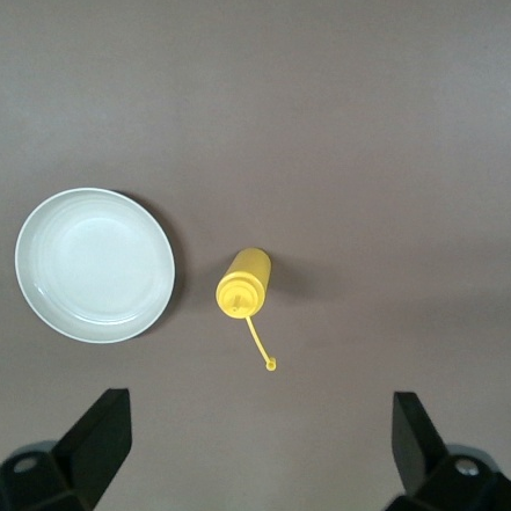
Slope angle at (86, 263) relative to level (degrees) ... 2
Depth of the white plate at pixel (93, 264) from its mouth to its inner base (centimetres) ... 1.8
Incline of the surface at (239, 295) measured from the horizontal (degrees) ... 12
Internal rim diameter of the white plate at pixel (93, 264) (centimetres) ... 18.5
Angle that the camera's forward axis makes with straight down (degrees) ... 14
